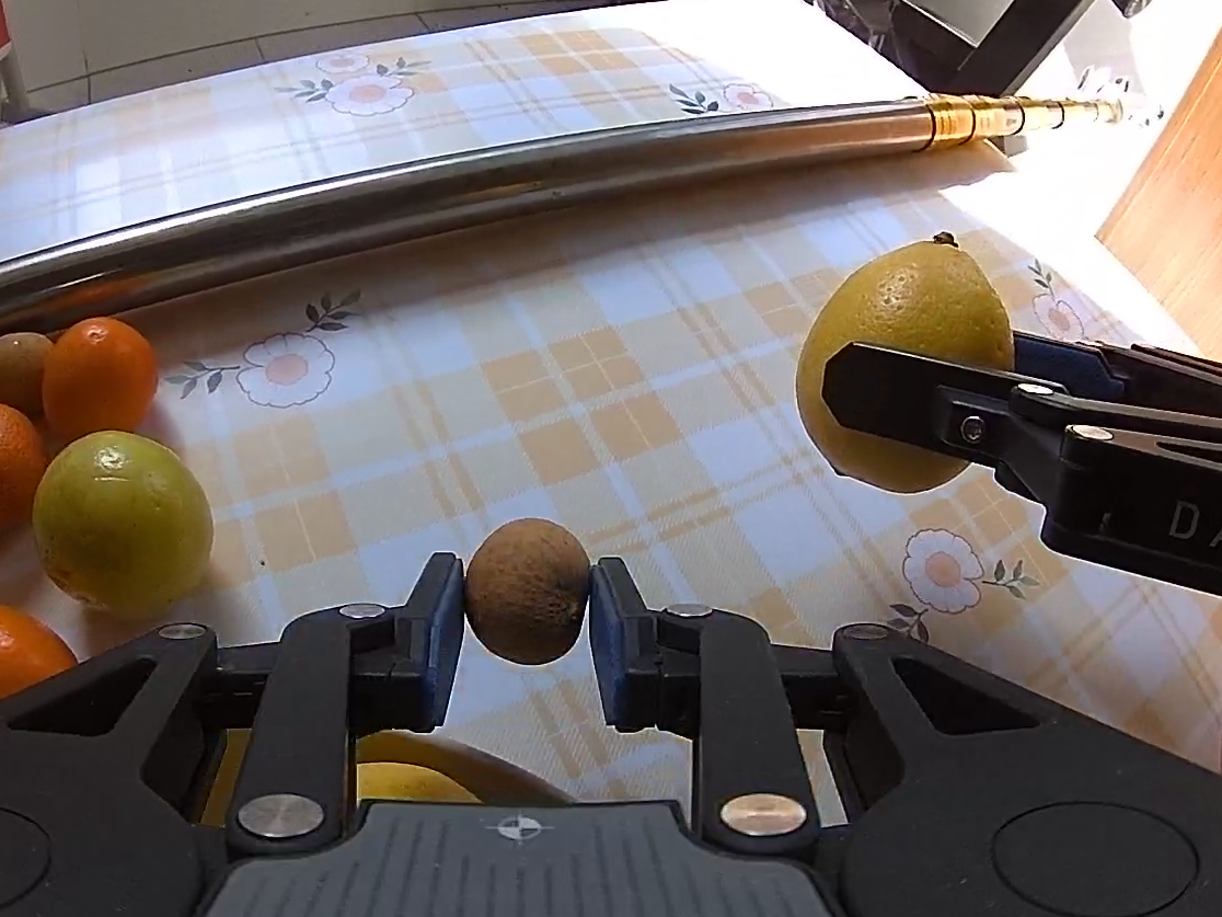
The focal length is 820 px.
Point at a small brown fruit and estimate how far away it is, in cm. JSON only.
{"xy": [527, 581], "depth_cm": 13.1}
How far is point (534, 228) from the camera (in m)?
0.303
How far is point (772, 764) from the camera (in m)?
0.067
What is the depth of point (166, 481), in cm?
17.9
